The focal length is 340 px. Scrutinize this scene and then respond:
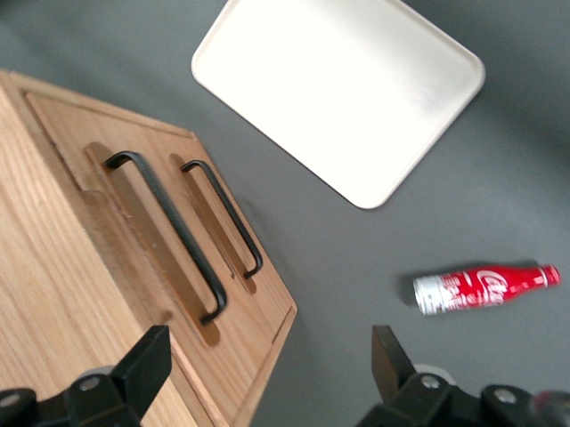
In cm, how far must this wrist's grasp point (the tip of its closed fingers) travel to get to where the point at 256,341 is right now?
25.1

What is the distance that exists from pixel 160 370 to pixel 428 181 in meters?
0.479

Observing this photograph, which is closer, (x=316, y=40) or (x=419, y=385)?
(x=419, y=385)

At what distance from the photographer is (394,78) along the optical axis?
50.9 cm

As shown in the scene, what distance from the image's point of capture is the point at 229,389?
293 millimetres

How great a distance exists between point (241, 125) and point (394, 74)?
0.248 m

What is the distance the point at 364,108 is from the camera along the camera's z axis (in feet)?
1.709

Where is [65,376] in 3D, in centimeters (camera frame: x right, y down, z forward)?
(-17.0, 12.4, 25.9)

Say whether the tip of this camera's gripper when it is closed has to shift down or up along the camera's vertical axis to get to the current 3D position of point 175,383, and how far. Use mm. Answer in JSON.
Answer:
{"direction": "down", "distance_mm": 70}

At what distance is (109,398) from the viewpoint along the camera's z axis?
91 mm

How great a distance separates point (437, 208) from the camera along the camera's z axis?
0.519 metres

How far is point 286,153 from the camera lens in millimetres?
549

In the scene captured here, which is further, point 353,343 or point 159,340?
point 353,343

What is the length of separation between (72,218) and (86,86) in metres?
0.463

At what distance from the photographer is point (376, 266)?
21.44 inches

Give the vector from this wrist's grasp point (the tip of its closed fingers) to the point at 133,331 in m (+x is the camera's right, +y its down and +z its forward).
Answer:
(-0.102, 0.031, 0.088)

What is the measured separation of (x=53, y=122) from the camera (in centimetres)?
26.9

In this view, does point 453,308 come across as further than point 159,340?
Yes

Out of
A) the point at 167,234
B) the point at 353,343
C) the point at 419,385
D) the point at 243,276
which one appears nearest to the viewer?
the point at 419,385

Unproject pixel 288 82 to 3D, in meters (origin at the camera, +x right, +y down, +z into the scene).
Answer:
(-0.001, -0.206, 0.535)

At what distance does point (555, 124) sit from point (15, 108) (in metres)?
0.621

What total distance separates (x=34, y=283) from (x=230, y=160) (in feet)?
1.165

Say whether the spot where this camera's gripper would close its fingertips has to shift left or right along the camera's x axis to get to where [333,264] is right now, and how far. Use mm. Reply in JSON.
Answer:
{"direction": "right", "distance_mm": 82}

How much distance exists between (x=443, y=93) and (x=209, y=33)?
1.227 ft

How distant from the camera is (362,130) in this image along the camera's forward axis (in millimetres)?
525

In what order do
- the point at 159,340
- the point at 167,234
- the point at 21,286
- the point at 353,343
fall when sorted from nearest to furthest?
the point at 159,340 → the point at 21,286 → the point at 167,234 → the point at 353,343

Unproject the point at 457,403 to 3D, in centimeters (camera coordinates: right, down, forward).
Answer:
(4.6, 5.2, 9.2)
